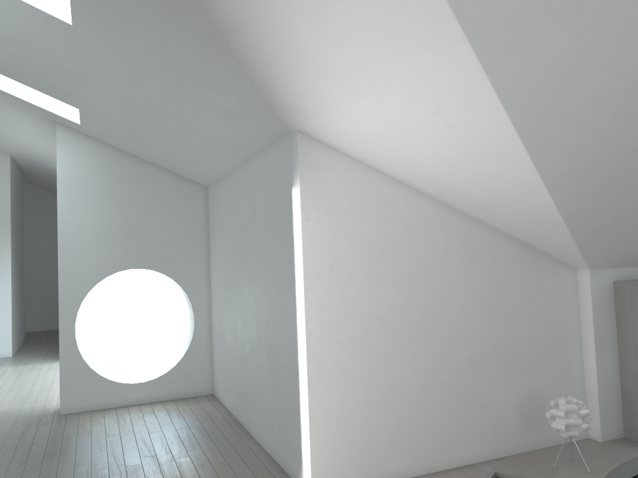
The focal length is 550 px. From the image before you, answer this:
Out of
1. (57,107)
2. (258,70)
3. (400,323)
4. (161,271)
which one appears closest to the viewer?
(258,70)

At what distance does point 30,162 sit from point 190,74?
27.3 ft

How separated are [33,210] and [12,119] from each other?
8.02 m

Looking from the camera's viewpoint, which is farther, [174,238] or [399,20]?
[174,238]

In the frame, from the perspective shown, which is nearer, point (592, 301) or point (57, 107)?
point (592, 301)

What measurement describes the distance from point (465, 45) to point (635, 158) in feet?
5.80

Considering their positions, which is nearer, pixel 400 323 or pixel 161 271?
pixel 400 323

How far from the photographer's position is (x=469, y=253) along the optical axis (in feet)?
14.7

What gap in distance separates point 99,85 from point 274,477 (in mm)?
3457

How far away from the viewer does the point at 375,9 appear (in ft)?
7.65

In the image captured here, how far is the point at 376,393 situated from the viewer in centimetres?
409

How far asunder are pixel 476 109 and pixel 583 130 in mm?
695

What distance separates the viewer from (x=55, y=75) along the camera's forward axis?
4.76m

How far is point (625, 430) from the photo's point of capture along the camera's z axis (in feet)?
15.8

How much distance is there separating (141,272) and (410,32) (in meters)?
9.10

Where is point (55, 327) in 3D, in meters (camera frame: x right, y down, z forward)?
(-6.87, 2.73, 14.38)

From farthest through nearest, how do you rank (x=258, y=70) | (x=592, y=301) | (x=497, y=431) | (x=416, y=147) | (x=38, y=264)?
(x=38, y=264)
(x=592, y=301)
(x=497, y=431)
(x=416, y=147)
(x=258, y=70)

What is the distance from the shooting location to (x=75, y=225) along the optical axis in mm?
6460

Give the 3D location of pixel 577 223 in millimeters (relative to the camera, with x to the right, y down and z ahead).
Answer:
(1871, 9, 4002)

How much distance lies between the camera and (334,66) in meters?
2.92

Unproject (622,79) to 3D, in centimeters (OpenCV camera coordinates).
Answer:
(153, -72, 278)

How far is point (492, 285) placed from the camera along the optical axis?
4557 millimetres

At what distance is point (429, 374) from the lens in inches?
168
